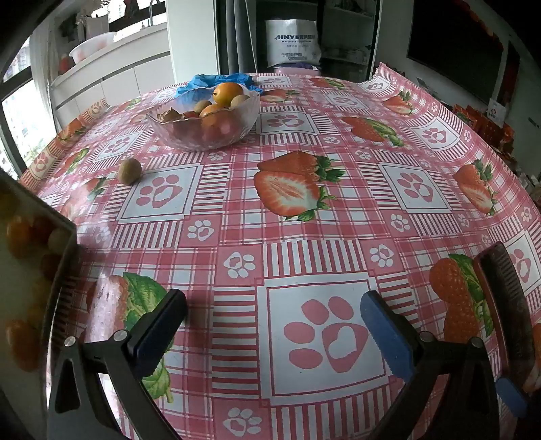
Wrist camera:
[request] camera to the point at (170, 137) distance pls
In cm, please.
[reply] 16.9 cm
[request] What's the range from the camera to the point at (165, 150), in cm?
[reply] 21.0 cm
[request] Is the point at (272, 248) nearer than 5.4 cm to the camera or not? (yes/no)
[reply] no
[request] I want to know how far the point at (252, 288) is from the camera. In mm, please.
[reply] 118 mm
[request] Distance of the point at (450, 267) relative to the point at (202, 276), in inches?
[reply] 7.4 in
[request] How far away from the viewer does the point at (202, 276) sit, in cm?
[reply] 12.2 cm
